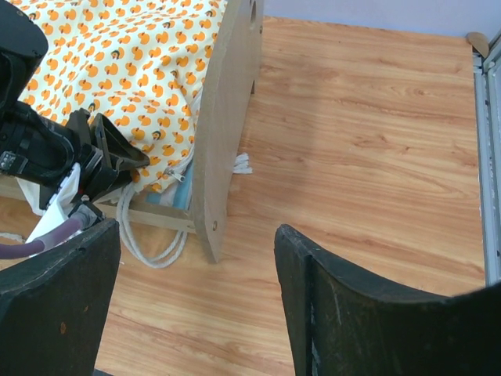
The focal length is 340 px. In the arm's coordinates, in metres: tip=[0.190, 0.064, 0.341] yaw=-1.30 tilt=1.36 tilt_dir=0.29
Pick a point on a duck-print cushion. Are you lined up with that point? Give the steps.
Duck-print cushion: pixel (121, 70)
Spot straight below the gripper: (226, 315)
Gap right in the picture ≈ -0.118 m
Gap up in the picture ≈ 0.270 m
Picture right, in the arm's axes = (cos(yaw), sin(yaw)) = (cos(-1.30), sin(-1.30)) = (0.267, -0.964)
Picture up, in the arm's axes = (-sin(yaw), cos(yaw)) = (0.964, 0.267)
Move = gap right · picture right + gap up · picture up = -0.118 · (0.267, -0.964) + 0.270 · (0.964, 0.267) = (0.229, 0.186) m
Target = tip + move = (0.190, 0.064) + (0.229, 0.186) = (0.419, 0.250) m
Distance to move = √(0.229² + 0.186²) = 0.295 m
Lined up (within 0.02 m)? 0.295 ≥ 0.02, so no
